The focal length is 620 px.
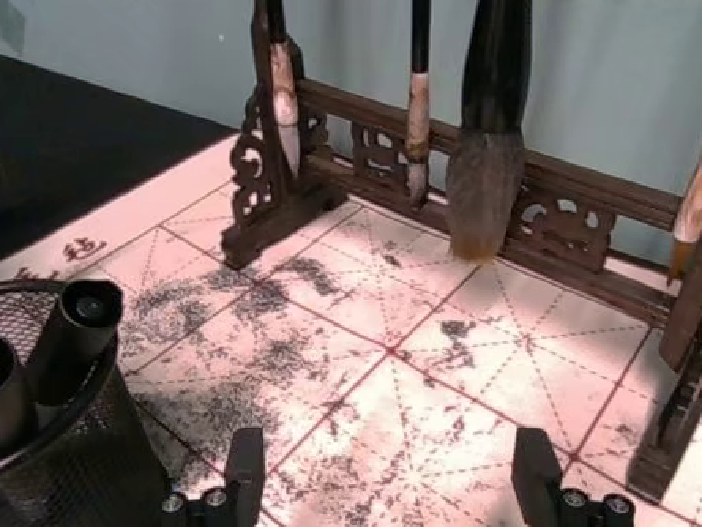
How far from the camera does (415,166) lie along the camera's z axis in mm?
299

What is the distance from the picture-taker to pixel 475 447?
0.28 metres

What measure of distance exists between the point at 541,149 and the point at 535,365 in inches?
5.83

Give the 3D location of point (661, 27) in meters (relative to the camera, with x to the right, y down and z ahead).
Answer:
(0.160, -0.122, 0.312)

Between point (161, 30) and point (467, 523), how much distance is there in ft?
1.58

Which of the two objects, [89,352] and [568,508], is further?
[89,352]

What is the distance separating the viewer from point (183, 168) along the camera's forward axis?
0.48 metres

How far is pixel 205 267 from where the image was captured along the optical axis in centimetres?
39.0

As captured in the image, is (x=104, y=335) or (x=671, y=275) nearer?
(x=104, y=335)

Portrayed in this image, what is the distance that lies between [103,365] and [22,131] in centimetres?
44.2

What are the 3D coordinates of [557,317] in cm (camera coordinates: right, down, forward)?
(11.3, 3.0, 33.8)

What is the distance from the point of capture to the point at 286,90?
0.32 metres

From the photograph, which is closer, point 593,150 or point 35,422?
point 35,422

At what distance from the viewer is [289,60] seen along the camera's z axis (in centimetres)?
31.7

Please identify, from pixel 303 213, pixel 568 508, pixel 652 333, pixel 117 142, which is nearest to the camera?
pixel 568 508

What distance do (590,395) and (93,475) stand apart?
0.22m

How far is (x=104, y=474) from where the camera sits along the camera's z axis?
215 millimetres

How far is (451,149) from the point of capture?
25.8 cm

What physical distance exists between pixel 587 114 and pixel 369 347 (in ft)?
0.61

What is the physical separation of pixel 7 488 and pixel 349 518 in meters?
0.13

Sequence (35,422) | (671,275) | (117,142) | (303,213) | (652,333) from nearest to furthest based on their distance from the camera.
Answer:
(35,422) < (671,275) < (652,333) < (303,213) < (117,142)

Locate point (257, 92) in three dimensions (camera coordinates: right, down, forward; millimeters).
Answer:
(-52, -96, 345)

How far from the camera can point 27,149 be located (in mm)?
528
